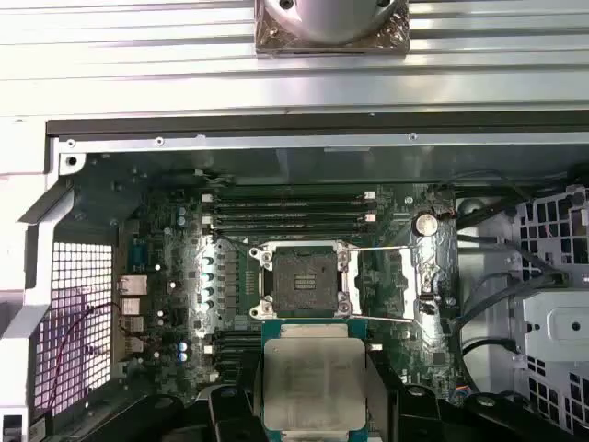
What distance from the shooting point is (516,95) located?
371mm

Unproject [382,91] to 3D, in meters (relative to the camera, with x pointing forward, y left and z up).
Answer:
(0.378, -0.094, 0.139)

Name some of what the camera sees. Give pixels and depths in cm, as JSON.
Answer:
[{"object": "cpu cover", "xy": [398, 281], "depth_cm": 33.7}]

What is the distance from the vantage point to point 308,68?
0.381 metres

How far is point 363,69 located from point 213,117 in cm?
23.9

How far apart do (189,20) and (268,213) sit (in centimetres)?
23.1

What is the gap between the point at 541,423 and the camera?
9.6 centimetres

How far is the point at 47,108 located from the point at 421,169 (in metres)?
0.261

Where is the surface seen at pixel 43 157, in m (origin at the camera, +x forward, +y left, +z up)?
(0.200, 0.138, 0.037)

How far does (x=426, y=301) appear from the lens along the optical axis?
1.098ft

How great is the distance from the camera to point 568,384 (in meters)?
0.285

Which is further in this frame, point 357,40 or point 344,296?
point 357,40

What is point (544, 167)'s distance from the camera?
0.295 m

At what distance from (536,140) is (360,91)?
215 millimetres

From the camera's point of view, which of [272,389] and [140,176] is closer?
[272,389]

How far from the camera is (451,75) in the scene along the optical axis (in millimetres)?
376

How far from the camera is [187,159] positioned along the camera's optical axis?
0.871 feet

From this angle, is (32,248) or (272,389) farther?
(32,248)
